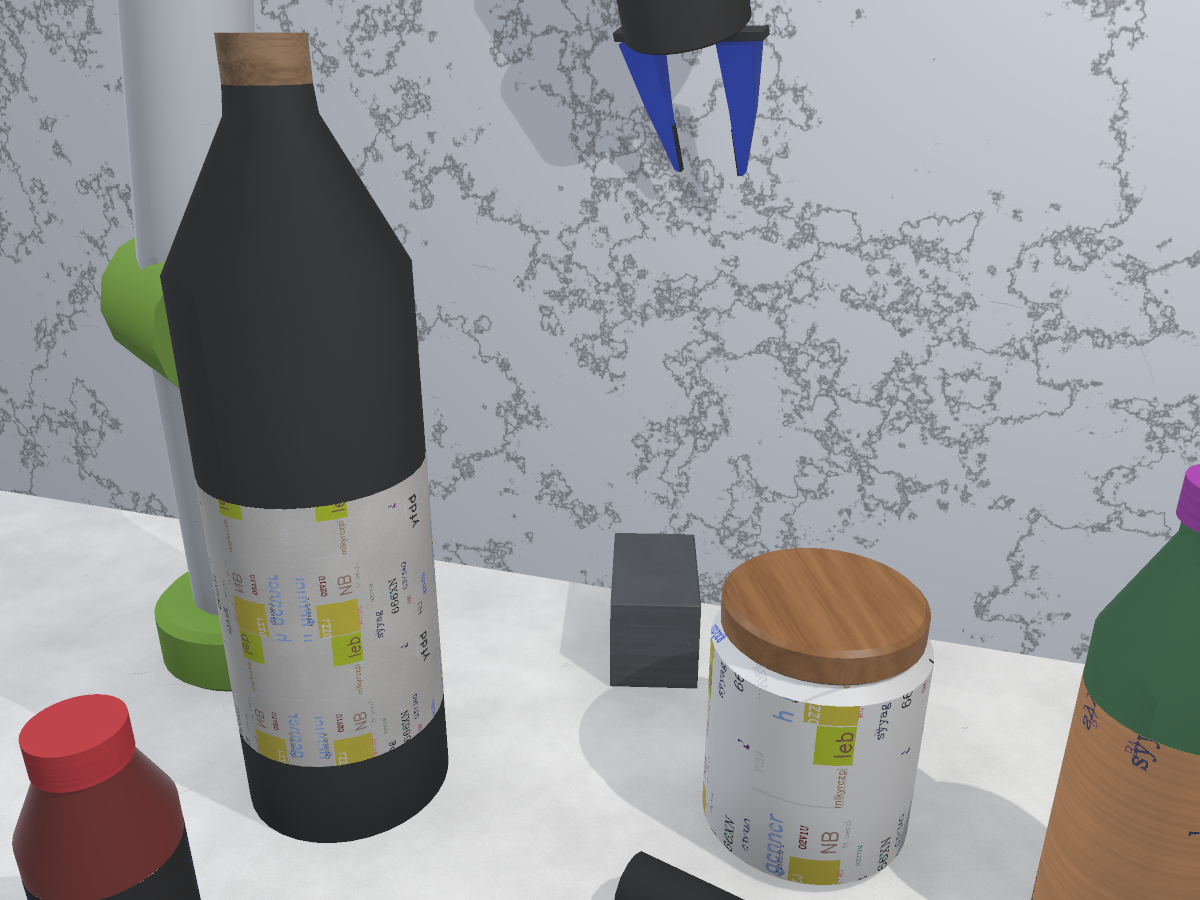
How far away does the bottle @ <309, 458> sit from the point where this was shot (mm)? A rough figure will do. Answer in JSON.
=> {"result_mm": 347}
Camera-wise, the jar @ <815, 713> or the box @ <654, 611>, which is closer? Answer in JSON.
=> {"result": "jar"}
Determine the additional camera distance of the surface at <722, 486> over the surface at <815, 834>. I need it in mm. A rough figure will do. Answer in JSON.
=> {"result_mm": 411}
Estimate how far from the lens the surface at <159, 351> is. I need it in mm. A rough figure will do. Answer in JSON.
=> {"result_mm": 428}
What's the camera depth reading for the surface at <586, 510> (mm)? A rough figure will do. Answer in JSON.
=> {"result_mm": 833}
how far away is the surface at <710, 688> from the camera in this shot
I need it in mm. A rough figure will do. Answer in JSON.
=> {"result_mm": 398}
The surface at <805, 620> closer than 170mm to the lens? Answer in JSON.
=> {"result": false}
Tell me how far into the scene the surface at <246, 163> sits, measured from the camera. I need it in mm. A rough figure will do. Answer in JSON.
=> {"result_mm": 326}
